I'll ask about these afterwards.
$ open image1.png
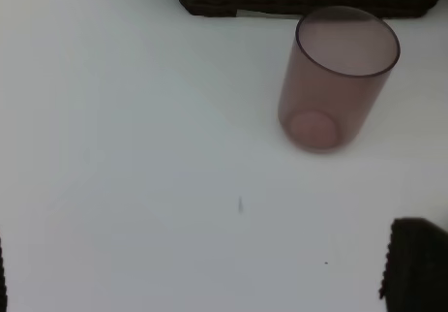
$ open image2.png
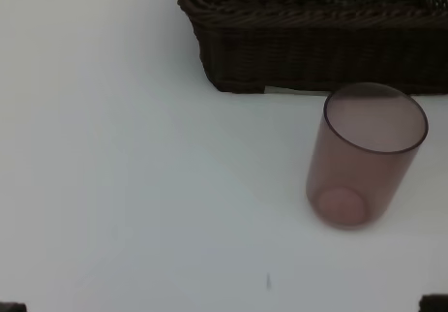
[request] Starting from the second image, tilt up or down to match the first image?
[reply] down
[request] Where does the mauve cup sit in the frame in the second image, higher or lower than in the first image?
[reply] lower
